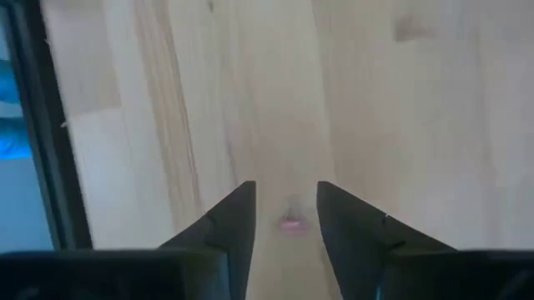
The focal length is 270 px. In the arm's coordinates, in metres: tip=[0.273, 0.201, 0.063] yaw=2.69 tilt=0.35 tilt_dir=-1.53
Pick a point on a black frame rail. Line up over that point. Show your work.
Black frame rail: pixel (37, 125)
Going straight down, the gripper lands at: (300, 173)
Error right in the image ≈ -0.175 m
Error up in the image ≈ 0.030 m
Image right, in the arm's axes = (cos(yaw), sin(yaw)) = (cos(2.69), sin(2.69)) = (-0.900, 0.436)
Image up, in the arm's axes = (-sin(yaw), cos(yaw)) = (-0.436, -0.900)
Move = error right × image right + error up × image up = -0.175 × (-0.900, 0.436) + 0.030 × (-0.436, -0.900) = (0.144, -0.103) m
Goal = tip + move = (0.273, 0.201) + (0.144, -0.103) = (0.417, 0.098) m
Distance to move = √(0.144² + (-0.103)²) = 0.177 m
Lined up already (within 0.02 m)? 0.177 ≥ 0.02, so no
